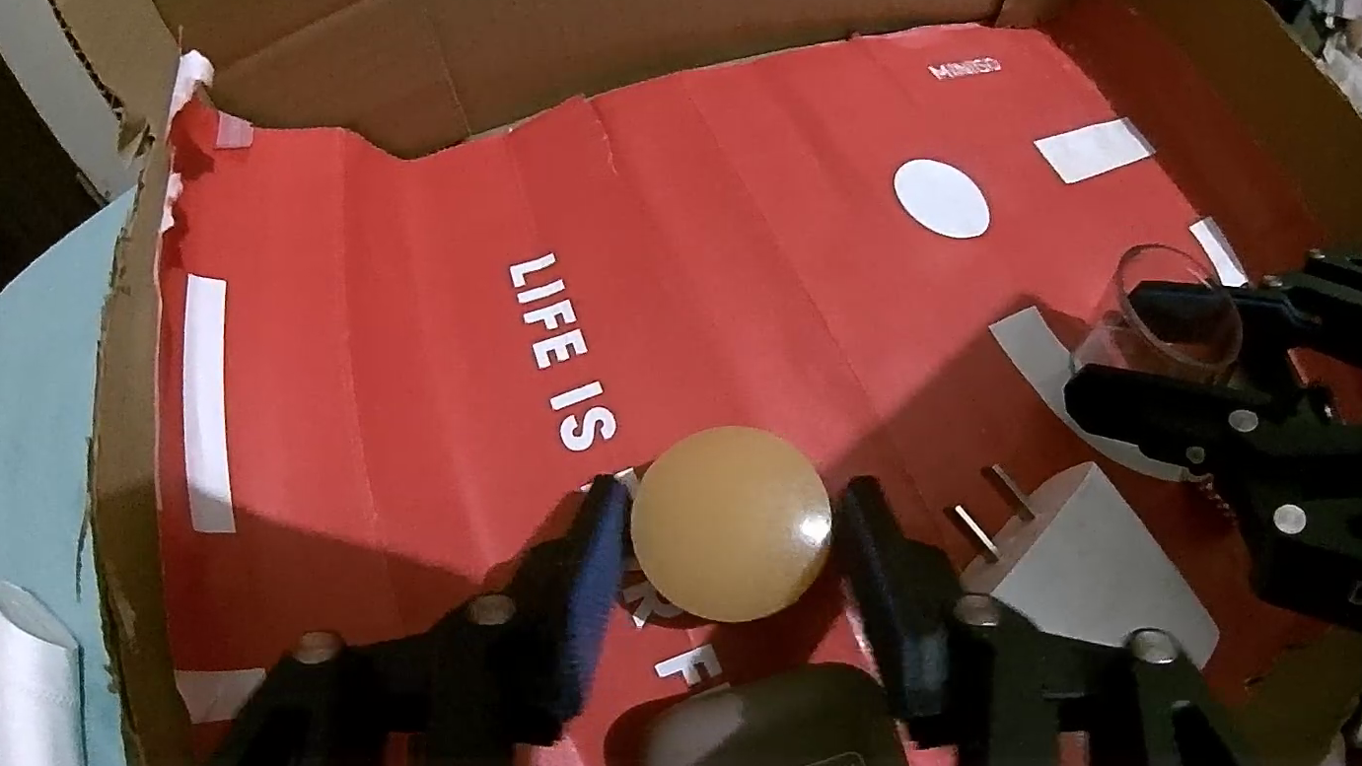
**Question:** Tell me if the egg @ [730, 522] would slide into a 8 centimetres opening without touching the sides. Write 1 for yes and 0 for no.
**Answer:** 1

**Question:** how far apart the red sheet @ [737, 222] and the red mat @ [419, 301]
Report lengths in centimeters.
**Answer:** Around 8.7 centimetres, point to point.

